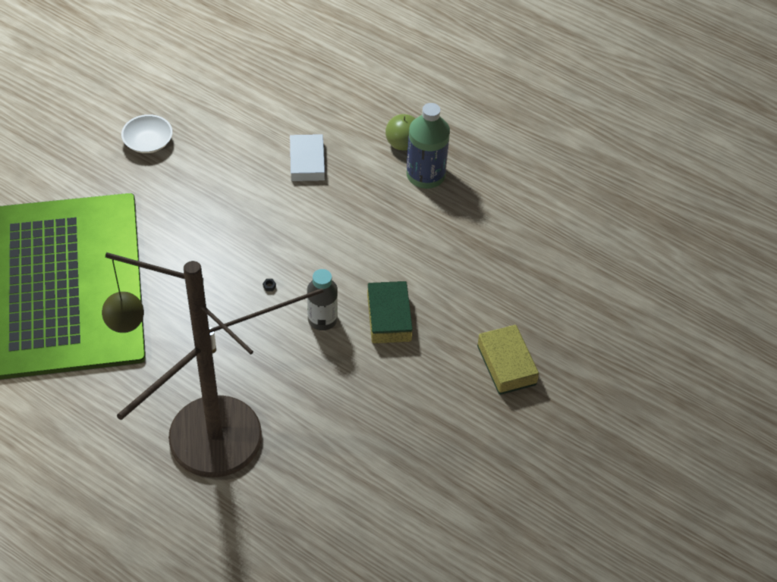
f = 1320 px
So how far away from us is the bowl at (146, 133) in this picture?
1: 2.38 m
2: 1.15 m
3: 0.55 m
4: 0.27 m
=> 1
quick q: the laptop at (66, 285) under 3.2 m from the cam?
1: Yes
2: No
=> 1
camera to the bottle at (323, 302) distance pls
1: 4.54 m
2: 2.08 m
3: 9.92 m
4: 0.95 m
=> 2
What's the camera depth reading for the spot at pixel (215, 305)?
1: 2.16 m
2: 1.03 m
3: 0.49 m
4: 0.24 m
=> 1
